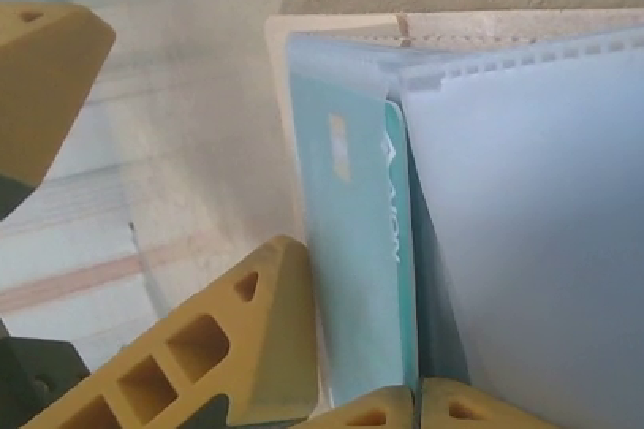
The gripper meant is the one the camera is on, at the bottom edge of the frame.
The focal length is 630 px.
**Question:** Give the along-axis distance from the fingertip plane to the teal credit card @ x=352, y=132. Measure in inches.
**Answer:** 0.9 inches

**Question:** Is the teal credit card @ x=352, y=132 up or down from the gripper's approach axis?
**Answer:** up

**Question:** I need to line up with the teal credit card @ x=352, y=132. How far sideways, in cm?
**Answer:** left: 1.1 centimeters

